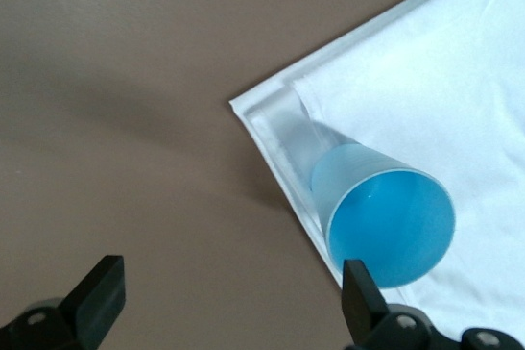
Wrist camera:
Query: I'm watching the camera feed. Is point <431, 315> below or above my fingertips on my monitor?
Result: In the image, point <431, 315> is below the fingertips.
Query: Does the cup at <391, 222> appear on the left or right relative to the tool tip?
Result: Right, that's it.
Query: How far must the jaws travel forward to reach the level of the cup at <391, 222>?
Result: Roughly 3.2in.
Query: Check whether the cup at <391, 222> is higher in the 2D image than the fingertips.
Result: Yes.
